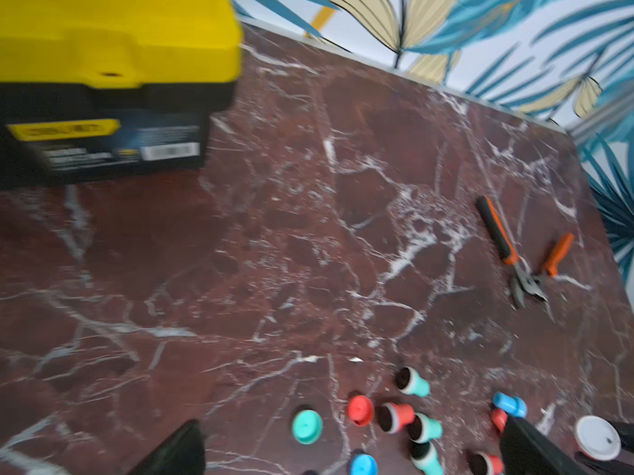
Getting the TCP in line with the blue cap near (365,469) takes 11 millimeters right and 223 millimeters down.
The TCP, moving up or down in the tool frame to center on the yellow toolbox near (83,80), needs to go 94 millimeters up.
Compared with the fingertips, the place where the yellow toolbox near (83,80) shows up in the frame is higher.
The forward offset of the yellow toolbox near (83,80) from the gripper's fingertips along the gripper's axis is 128 millimeters.
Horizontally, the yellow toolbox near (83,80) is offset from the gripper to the left.
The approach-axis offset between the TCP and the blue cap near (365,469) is 118 millimeters.
